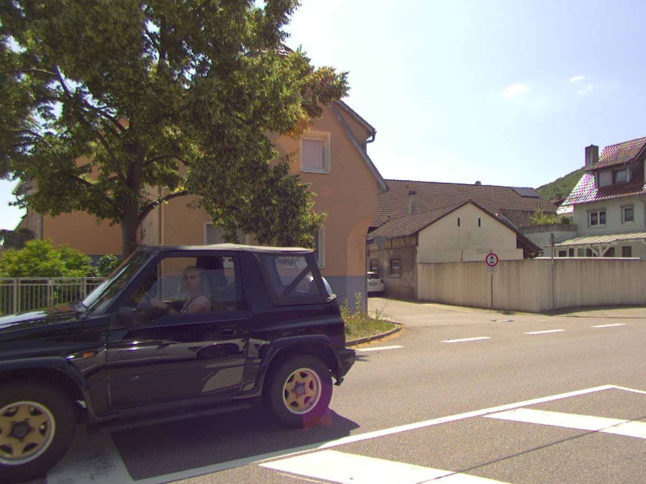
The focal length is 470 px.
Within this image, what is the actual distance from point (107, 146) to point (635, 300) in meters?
21.3

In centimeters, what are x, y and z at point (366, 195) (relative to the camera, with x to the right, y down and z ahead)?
(160, -164, 1751)

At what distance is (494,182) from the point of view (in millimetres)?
49041

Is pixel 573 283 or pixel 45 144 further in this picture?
pixel 573 283

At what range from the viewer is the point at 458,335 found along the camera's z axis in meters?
10.6

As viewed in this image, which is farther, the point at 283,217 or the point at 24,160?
the point at 283,217

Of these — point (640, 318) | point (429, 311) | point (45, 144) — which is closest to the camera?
point (45, 144)

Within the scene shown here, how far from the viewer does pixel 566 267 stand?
19.2 m

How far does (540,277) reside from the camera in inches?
739

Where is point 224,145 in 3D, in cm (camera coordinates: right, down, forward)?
(-174, -164, 846)

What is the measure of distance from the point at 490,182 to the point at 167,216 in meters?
40.8

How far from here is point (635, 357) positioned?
7605 millimetres

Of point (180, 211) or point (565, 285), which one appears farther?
point (565, 285)

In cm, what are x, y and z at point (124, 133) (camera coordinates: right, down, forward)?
(-332, -174, 802)

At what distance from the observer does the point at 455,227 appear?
2770 centimetres

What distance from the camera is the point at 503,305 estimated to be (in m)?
20.0

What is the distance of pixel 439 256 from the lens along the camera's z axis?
27.4 metres

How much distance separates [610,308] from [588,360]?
11765 mm

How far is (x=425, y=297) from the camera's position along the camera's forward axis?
25.6 meters

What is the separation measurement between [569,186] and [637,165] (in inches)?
205

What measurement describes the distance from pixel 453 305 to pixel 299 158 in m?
9.55

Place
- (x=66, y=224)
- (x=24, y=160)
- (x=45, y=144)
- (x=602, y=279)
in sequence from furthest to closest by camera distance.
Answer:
(x=66, y=224), (x=602, y=279), (x=45, y=144), (x=24, y=160)

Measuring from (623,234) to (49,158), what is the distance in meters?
33.3
